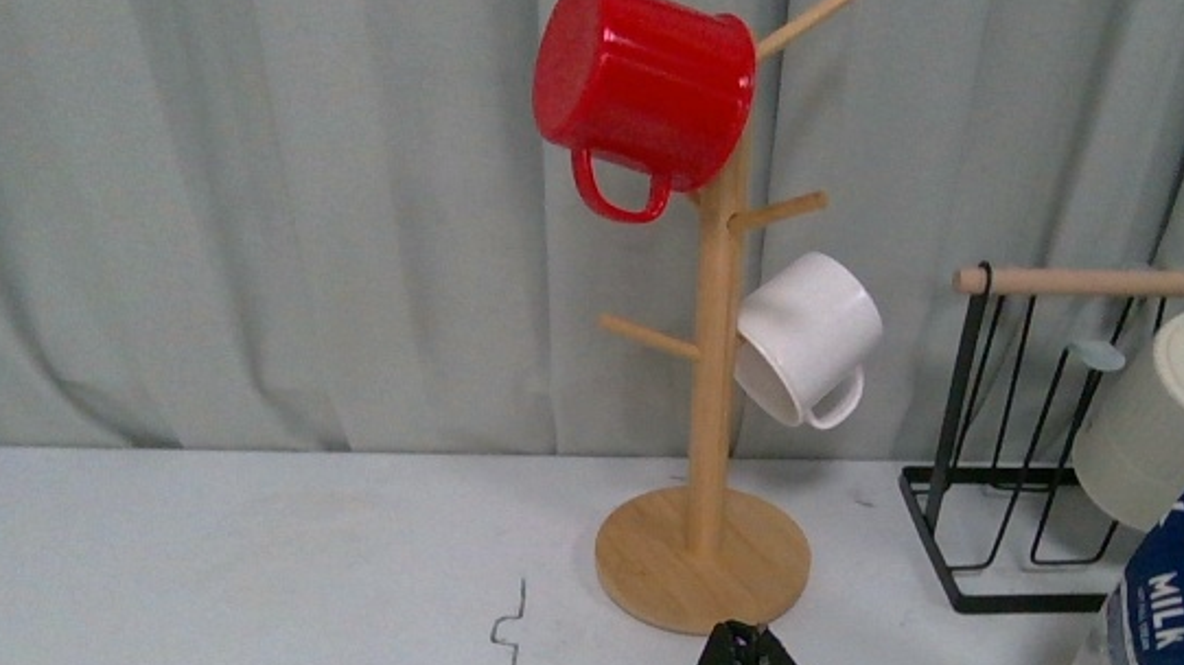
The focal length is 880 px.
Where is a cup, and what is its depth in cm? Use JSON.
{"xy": [642, 77], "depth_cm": 32.8}
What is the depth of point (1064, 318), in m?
0.526
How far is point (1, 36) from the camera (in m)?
0.438
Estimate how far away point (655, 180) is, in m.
0.376
